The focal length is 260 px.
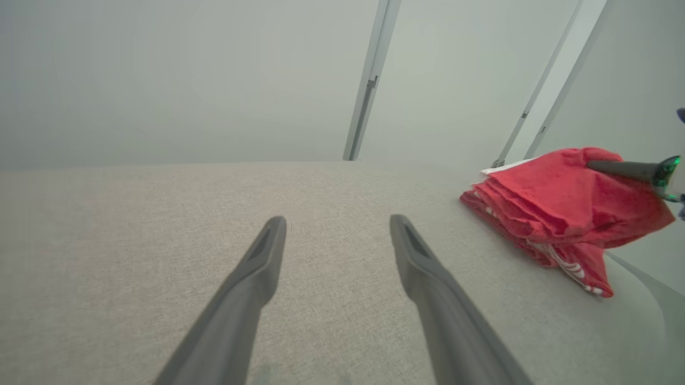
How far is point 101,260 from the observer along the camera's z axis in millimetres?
182

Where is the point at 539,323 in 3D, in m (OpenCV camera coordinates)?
(0.184, 0.112, 0.241)

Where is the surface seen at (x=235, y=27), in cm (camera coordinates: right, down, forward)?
(-22.5, -37.0, 53.1)

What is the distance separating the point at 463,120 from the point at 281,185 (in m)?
0.968

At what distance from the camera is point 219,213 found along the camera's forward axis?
0.256 m

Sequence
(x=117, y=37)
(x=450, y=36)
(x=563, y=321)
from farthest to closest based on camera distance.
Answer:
(x=450, y=36) → (x=117, y=37) → (x=563, y=321)

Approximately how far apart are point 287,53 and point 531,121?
1.186 metres

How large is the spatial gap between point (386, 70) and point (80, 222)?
2.558 feet

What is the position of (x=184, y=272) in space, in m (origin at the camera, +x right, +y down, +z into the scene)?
(-0.117, 0.050, 0.190)

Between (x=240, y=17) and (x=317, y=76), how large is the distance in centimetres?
21.3

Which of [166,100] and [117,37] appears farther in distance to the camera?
[166,100]

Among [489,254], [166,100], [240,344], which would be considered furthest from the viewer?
[166,100]

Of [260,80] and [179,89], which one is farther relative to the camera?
[260,80]

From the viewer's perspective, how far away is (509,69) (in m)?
1.018

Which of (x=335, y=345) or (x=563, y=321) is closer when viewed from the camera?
(x=335, y=345)

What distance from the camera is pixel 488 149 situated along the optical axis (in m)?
1.255

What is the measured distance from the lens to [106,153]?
0.527 metres

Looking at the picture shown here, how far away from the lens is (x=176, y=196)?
267 mm

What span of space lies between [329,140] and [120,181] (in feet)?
1.916

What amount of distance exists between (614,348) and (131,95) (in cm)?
82.0

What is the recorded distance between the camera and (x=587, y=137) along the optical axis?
1.011m

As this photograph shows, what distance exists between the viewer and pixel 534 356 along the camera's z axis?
209mm

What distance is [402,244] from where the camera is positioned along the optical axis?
90mm
